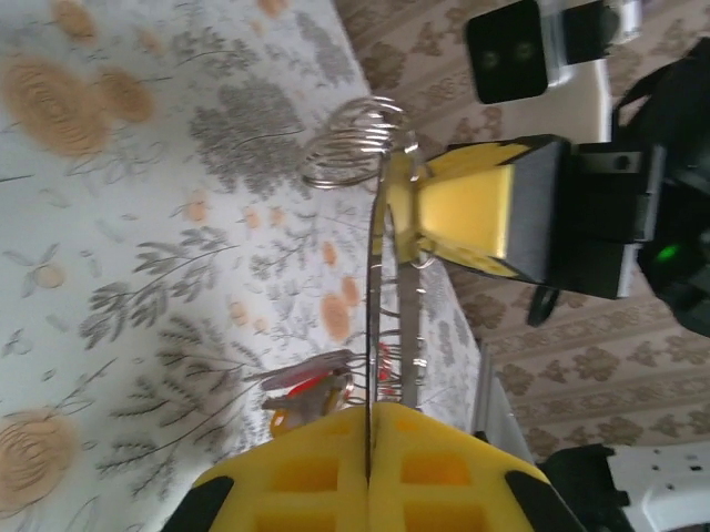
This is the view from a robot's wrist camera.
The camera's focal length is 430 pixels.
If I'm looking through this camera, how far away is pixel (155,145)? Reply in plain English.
The distance from the camera to pixel (155,145) is 23.3 cm.

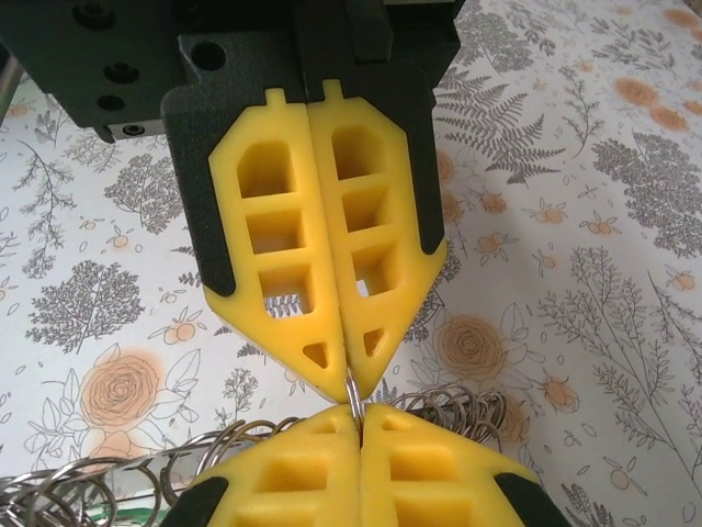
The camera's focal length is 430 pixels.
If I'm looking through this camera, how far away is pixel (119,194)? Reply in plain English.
The distance from the camera to pixel (119,194) is 29.6 cm.

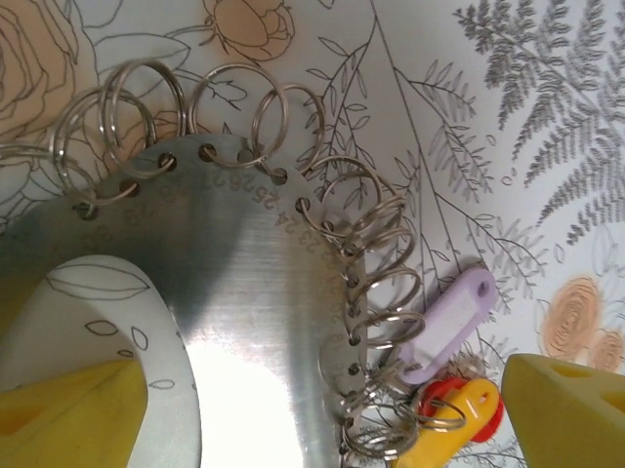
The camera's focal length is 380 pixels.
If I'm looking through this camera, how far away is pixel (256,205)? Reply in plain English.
The distance from the camera to pixel (256,205) is 9.8 cm.

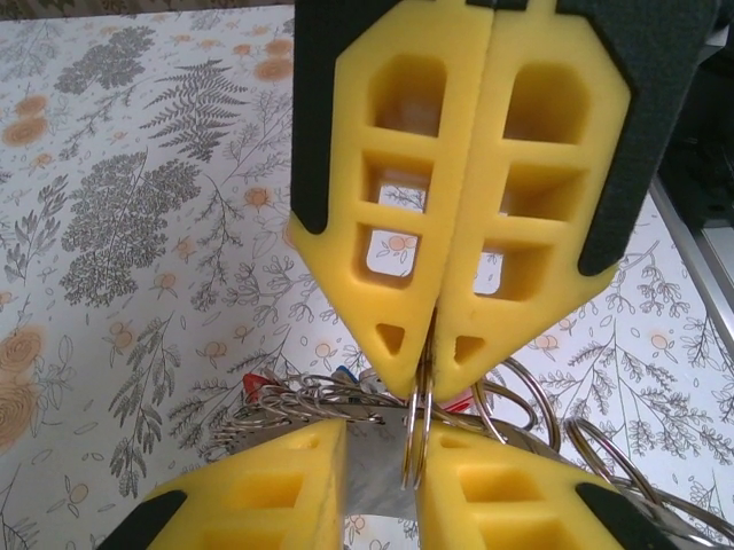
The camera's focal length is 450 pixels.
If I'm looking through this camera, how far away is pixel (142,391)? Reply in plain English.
The distance from the camera to pixel (142,391) is 26.5 cm.

